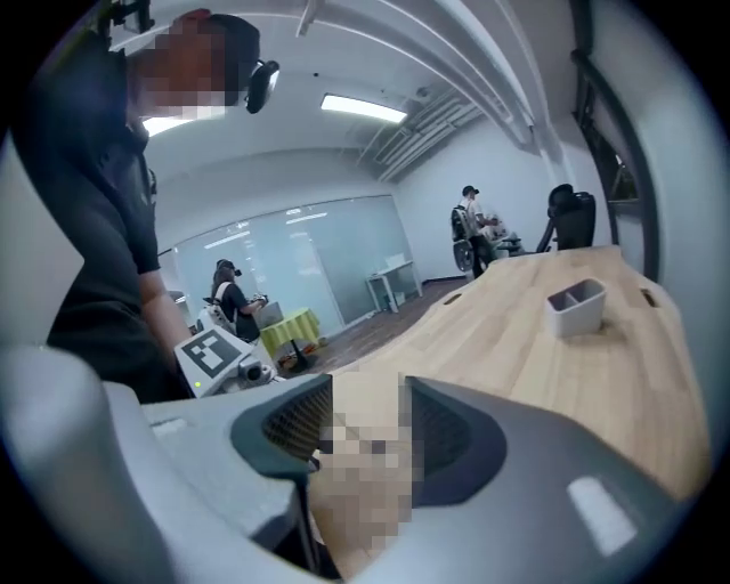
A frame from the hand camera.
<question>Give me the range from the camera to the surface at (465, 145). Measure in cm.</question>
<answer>approx. 231.3 cm</answer>
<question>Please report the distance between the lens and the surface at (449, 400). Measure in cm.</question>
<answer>approx. 6.2 cm</answer>
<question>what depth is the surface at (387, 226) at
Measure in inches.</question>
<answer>approx. 153.5 in</answer>
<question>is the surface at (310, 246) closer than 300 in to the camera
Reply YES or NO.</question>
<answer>YES</answer>
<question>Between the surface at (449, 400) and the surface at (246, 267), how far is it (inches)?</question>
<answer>approx. 125.4 in</answer>
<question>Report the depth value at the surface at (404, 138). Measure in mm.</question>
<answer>approx. 2604 mm</answer>
